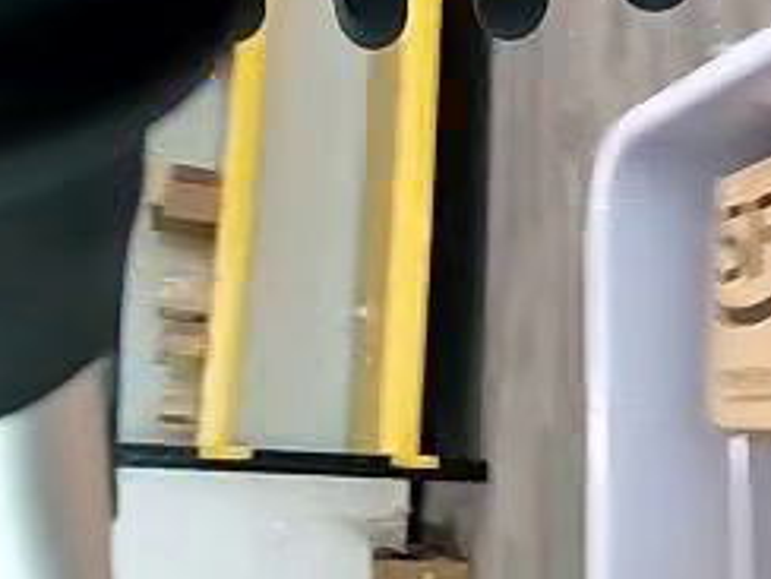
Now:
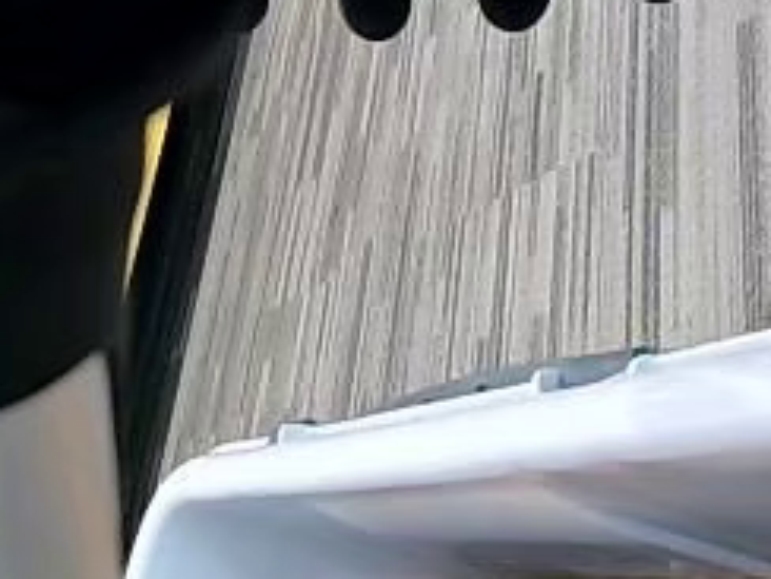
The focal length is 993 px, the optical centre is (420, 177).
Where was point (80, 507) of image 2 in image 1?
on the gripper
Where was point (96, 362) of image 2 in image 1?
on the gripper
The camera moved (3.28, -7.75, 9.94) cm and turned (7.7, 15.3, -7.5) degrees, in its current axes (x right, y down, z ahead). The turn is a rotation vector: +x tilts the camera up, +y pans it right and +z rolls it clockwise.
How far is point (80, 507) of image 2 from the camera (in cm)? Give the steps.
Match in image 1: it moves with the camera, so can't triangulate
Depth ~ 7.9 cm
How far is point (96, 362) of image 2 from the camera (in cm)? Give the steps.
Match in image 1: it moves with the camera, so can't triangulate
Depth ~ 7.4 cm
